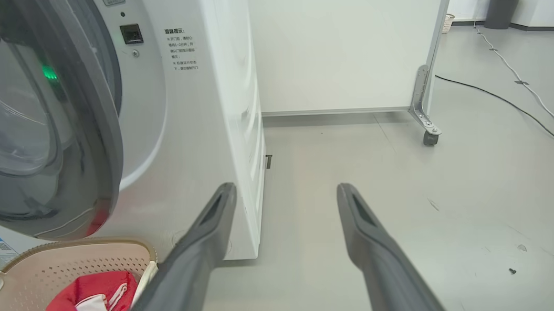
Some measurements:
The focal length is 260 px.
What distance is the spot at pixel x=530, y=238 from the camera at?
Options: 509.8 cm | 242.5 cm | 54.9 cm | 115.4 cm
54.9 cm
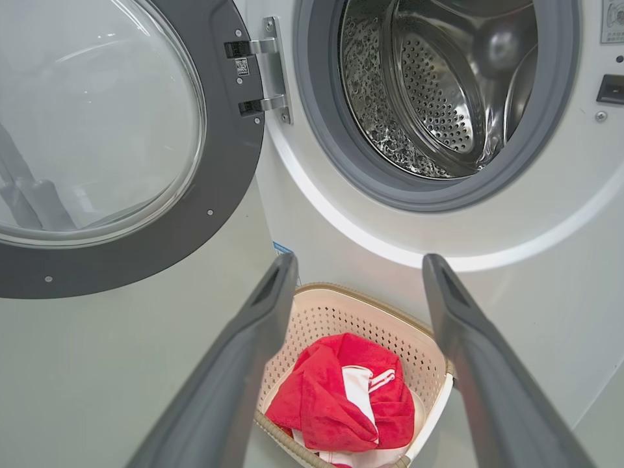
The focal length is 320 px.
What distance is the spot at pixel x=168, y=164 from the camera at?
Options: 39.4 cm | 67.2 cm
39.4 cm
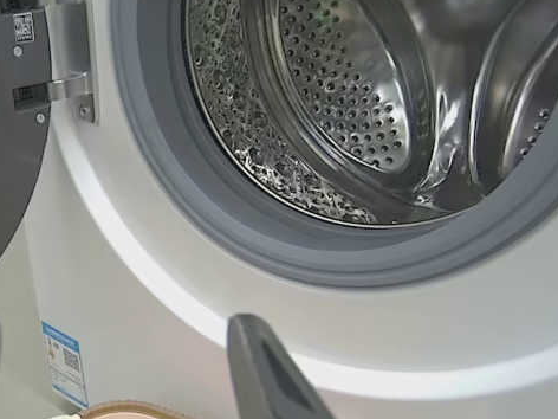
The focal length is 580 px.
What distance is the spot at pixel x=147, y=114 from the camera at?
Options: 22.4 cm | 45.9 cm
45.9 cm
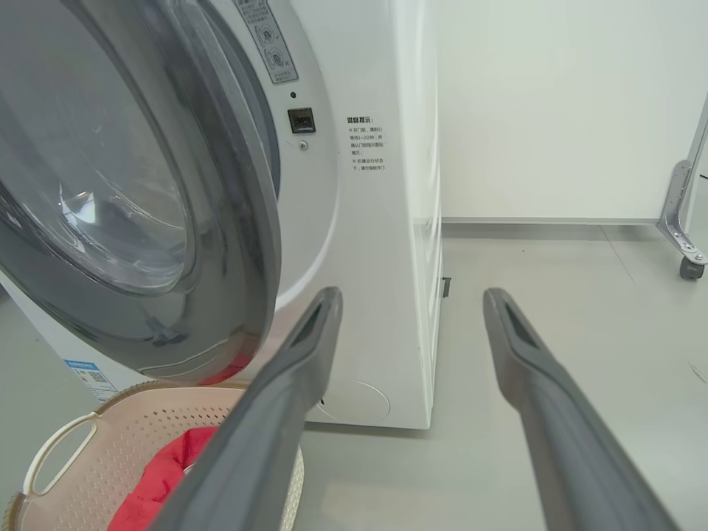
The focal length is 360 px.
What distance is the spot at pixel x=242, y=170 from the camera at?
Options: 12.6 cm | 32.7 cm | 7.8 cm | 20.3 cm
20.3 cm
